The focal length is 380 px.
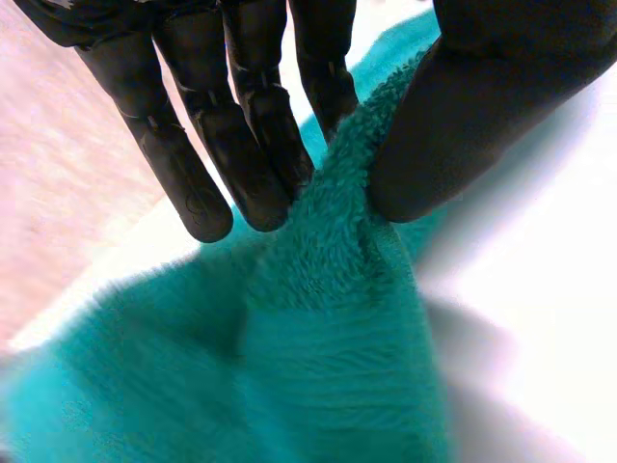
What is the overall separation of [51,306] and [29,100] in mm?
300

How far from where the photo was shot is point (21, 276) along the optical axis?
21.39 inches

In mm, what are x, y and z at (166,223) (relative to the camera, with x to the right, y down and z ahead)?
(-203, -16, 535)

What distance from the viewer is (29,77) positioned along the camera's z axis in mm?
528

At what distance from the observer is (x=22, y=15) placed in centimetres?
52.0

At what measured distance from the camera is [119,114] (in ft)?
1.961

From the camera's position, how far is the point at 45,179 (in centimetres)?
54.9

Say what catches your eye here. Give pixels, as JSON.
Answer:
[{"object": "green towel", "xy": [328, 318]}]

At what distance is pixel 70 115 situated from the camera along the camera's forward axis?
55.9cm

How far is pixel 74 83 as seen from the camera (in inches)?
22.00

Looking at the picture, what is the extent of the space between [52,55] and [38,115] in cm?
8.9

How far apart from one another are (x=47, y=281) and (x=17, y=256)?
0.173 ft

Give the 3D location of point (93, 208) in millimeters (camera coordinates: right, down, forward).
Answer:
(-337, -41, 588)

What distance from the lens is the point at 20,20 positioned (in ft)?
1.702
